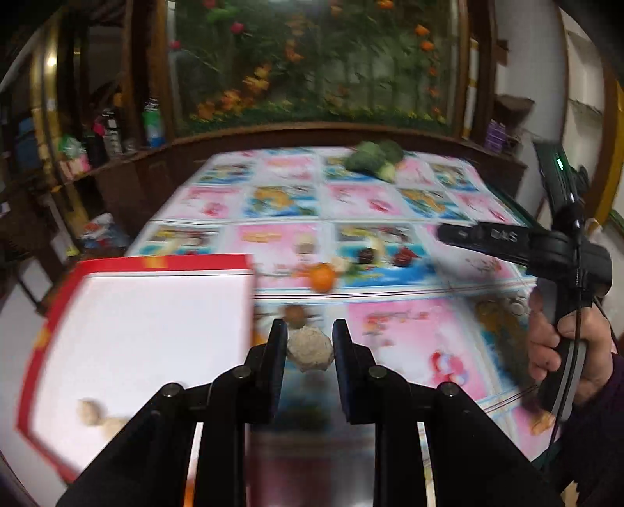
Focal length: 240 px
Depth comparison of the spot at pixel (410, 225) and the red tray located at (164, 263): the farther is the spot at pixel (410, 225).
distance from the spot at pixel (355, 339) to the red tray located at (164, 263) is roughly 23.0 cm
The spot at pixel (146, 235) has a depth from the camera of 32.2 cm.
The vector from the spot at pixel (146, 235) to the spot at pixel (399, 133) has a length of 133.9 cm.
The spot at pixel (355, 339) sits 21.0 cm from the camera.
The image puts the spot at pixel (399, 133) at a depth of 116.1 cm.
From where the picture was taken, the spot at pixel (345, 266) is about 28.3 cm away.
